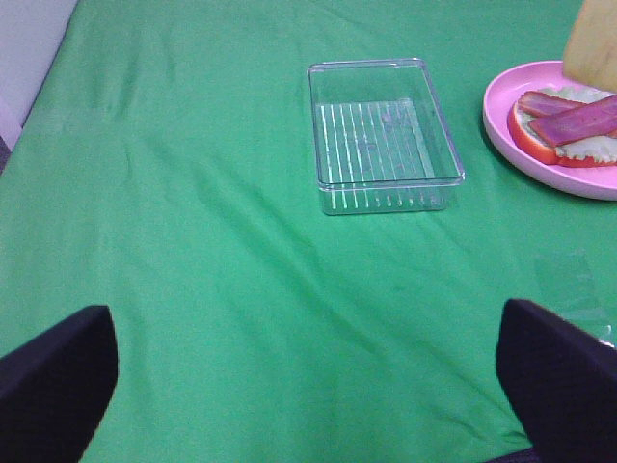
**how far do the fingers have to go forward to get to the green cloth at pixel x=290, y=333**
The green cloth at pixel x=290, y=333 is 8.7 in ahead.

